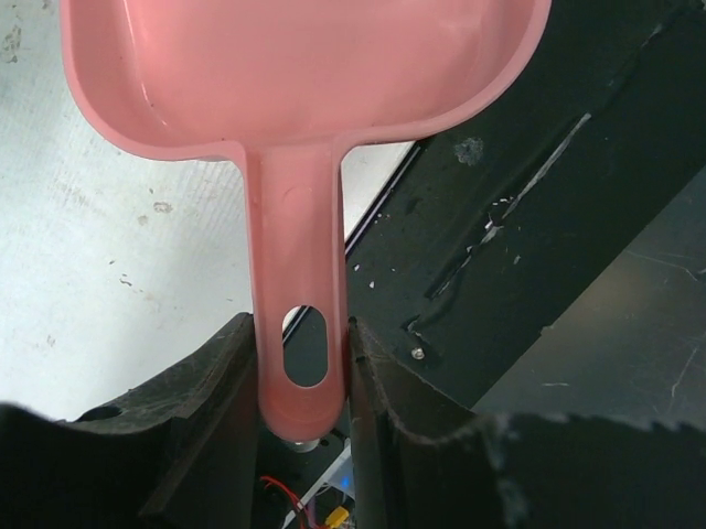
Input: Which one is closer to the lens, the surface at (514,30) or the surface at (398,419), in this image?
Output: The surface at (398,419).
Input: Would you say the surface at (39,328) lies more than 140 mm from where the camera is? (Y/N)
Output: Y.
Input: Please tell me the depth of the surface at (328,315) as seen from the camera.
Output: About 127 mm.
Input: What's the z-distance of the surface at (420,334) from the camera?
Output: About 317 mm.
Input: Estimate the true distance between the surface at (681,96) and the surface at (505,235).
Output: About 112 mm.
